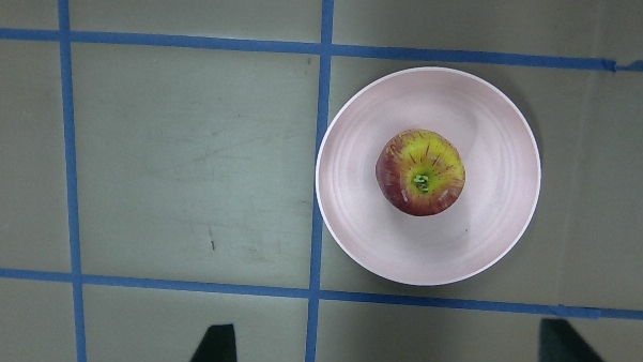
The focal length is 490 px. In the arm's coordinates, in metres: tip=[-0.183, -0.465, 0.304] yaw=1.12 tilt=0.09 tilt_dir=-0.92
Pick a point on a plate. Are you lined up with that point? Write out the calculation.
Plate: pixel (493, 228)
Spot straight below the gripper: (372, 156)
Gap right in the picture ≈ 0.113 m
Gap up in the picture ≈ -0.068 m
Picture right, in the arm's axes = (cos(yaw), sin(yaw)) = (cos(1.12), sin(1.12)) = (0.436, 0.900)
Picture up, in the arm's axes = (-sin(yaw), cos(yaw)) = (-0.900, 0.436)
Move = gap right × picture right + gap up × picture up = 0.113 × (0.436, 0.900) + (-0.068) × (-0.900, 0.436) = (0.110, 0.072) m
New position = tip + move = (-0.183, -0.465) + (0.110, 0.072) = (-0.073, -0.393) m
Length of the move = √(0.110² + 0.072²) = 0.131 m
Lined up (within 0.02 m)? 0.131 ≥ 0.02, so no
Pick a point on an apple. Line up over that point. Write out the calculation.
Apple: pixel (419, 174)
Spot straight below the gripper: (372, 156)
Gap right in the picture ≈ 0.037 m
Gap up in the picture ≈ -0.001 m
Picture right, in the arm's axes = (cos(yaw), sin(yaw)) = (cos(1.12), sin(1.12)) = (0.436, 0.900)
Picture up, in the arm's axes = (-sin(yaw), cos(yaw)) = (-0.900, 0.436)
Move = gap right × picture right + gap up × picture up = 0.037 × (0.436, 0.900) + (-0.001) × (-0.900, 0.436) = (0.017, 0.033) m
New position = tip + move = (-0.183, -0.465) + (0.017, 0.033) = (-0.166, -0.432) m
Length of the move = √(0.017² + 0.033²) = 0.037 m
Lined up before the move (within 0.02 m)? 0.037 ≥ 0.02, so no
